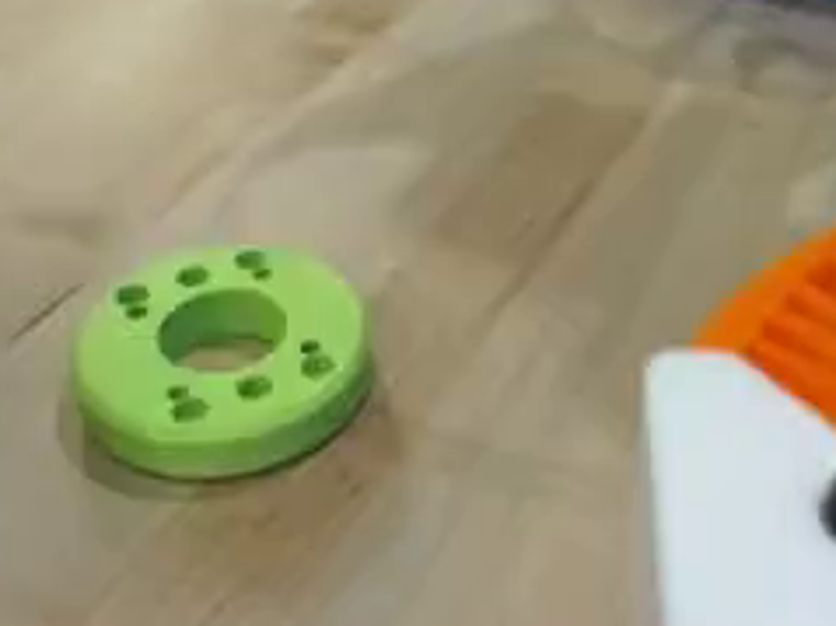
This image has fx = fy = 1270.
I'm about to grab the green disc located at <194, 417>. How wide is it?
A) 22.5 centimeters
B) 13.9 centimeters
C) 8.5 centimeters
C
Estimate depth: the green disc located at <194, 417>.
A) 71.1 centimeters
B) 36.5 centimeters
B
